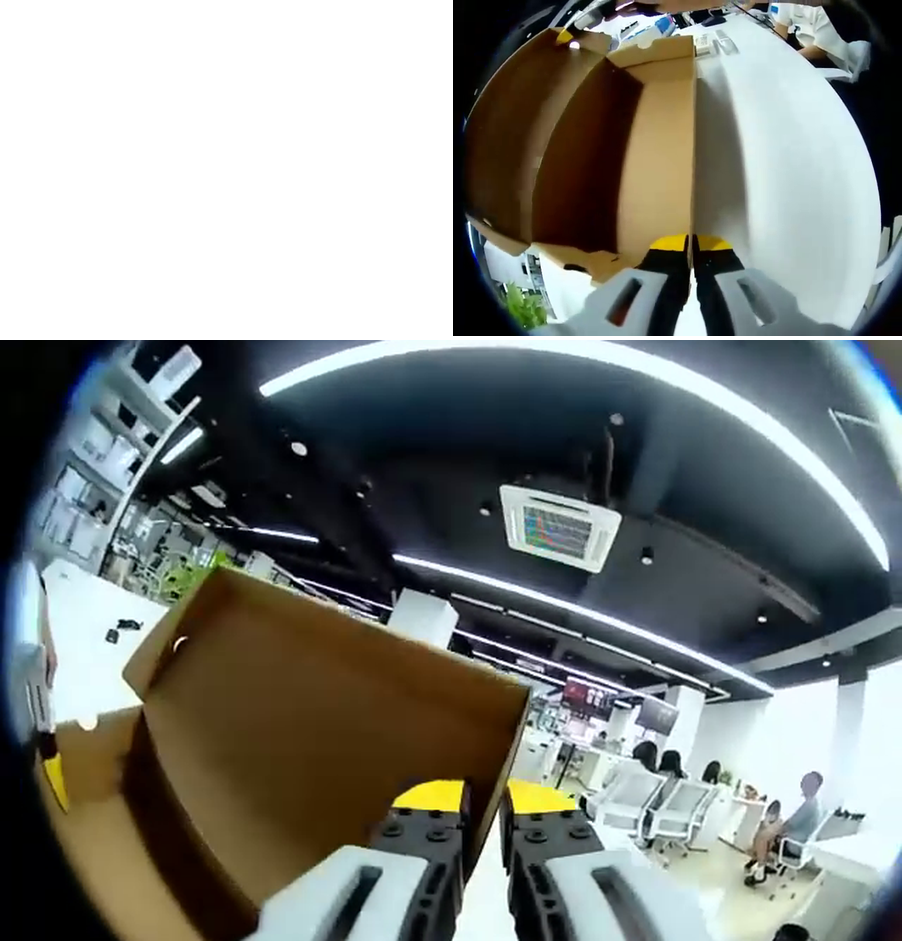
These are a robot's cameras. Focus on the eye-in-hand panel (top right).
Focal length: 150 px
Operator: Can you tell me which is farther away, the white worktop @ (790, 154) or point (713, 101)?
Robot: point (713, 101)
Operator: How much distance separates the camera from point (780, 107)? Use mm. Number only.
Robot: 155
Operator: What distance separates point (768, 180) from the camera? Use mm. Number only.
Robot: 138
